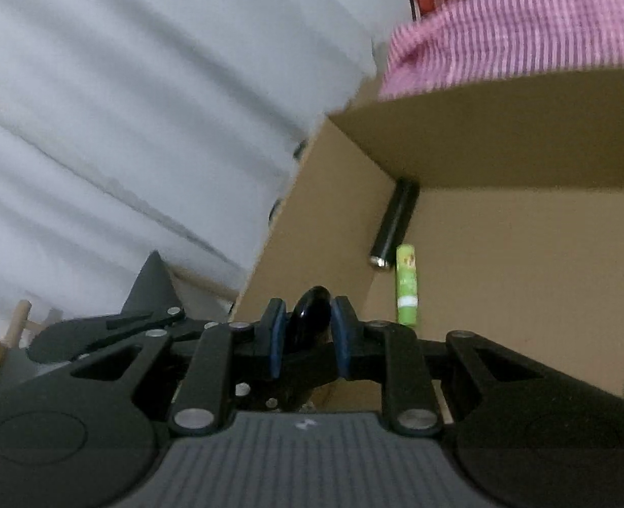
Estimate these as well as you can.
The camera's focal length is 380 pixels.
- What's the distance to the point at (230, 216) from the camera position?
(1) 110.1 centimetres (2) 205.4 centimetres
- (1) 110.1 centimetres
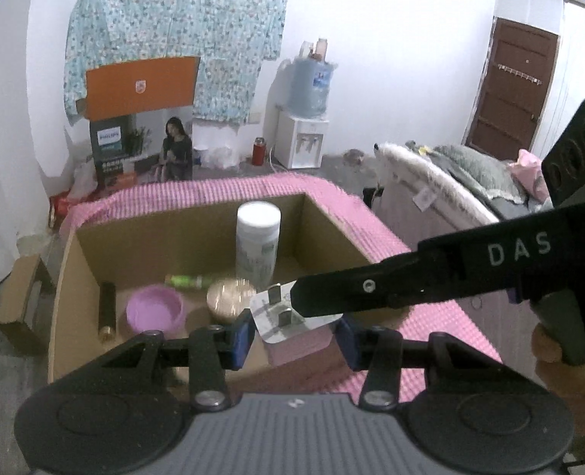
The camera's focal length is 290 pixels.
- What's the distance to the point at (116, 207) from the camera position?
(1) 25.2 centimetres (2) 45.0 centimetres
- (2) 45.0 centimetres
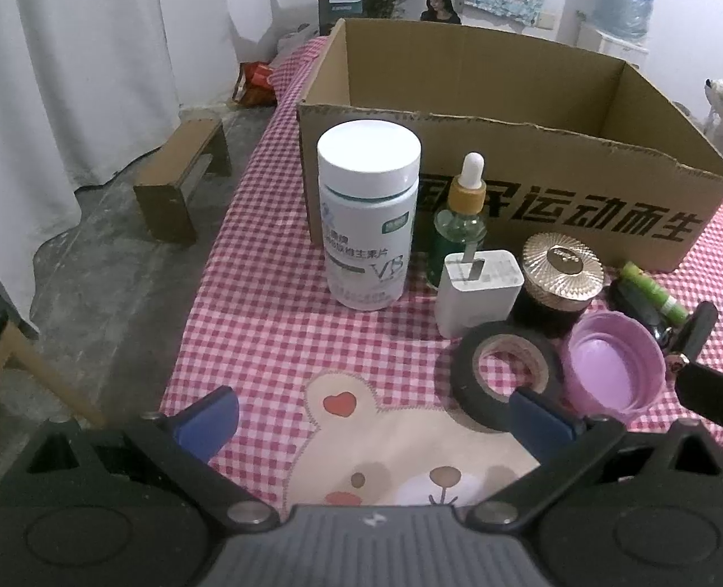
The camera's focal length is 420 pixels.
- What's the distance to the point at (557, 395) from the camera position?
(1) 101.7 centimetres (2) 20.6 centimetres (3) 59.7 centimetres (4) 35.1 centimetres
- (2) 20.6 centimetres
